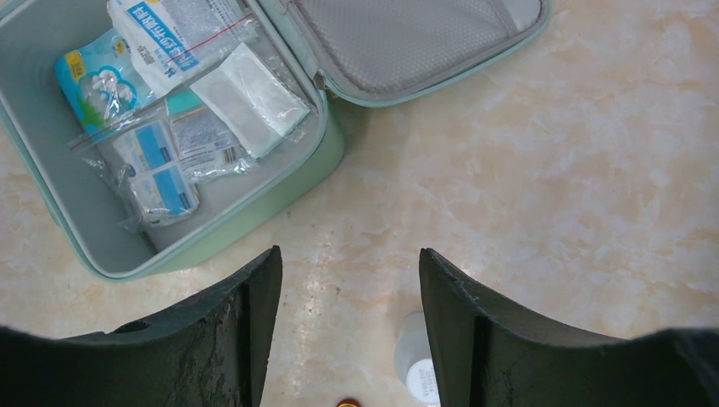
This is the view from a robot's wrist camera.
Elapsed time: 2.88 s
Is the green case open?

Yes, the green case is open.

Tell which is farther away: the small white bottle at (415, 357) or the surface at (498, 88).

surface at (498, 88)

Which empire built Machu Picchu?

The Inca Empire

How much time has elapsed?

2.88 s

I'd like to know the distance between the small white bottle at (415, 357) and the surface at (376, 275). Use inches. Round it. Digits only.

4

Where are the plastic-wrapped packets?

In the case

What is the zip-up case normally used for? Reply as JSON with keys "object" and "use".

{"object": "zip-up case", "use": "storing and carrying small items"}

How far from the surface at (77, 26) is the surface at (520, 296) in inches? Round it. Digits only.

19

